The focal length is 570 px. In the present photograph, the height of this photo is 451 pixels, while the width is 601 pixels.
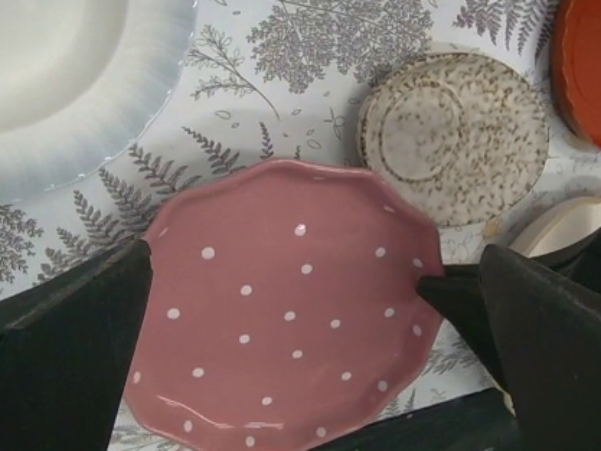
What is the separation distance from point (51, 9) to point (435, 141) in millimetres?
237

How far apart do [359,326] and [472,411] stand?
0.211 metres

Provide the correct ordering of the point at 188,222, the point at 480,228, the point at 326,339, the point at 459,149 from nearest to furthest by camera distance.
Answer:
the point at 188,222
the point at 326,339
the point at 459,149
the point at 480,228

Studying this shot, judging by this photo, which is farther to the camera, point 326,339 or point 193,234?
point 326,339

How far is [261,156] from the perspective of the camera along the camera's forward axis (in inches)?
12.68

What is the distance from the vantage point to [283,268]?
319 millimetres

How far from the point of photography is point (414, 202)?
0.374m

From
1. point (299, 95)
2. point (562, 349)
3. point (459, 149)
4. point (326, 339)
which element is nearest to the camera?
point (562, 349)

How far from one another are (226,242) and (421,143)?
14.5 centimetres

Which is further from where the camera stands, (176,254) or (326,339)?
(326,339)

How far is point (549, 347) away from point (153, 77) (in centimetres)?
20.1

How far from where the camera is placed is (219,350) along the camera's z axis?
0.332 meters

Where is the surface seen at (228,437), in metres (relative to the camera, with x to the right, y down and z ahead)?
(-0.043, 0.128, 0.352)

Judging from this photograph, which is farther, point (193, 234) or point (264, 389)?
point (264, 389)

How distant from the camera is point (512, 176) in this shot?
0.409 m

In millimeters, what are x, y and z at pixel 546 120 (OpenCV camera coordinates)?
(180, -77, 402)

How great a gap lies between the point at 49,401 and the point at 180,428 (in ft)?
0.834

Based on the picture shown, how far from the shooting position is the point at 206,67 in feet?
0.953

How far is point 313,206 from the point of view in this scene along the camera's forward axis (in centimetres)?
30.5

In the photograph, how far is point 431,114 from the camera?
0.357m

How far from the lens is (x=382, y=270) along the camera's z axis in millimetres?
332

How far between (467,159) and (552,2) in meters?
0.126

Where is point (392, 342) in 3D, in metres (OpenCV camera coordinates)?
(0.058, 0.073, 0.357)
